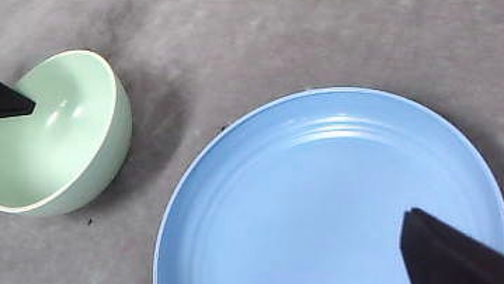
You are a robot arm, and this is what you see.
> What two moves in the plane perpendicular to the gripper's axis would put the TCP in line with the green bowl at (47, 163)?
Left: 10.0 centimetres, down: 18.1 centimetres.
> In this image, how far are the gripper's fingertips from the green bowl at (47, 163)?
Approximately 41.0 centimetres.
